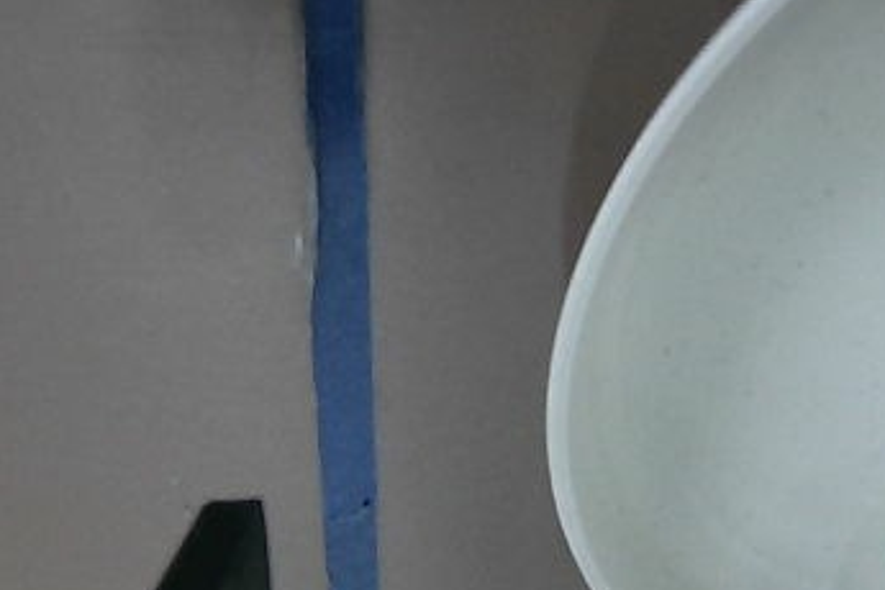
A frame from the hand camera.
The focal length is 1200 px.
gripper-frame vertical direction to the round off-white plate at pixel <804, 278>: up
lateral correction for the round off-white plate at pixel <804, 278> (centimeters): 3.4 to the right
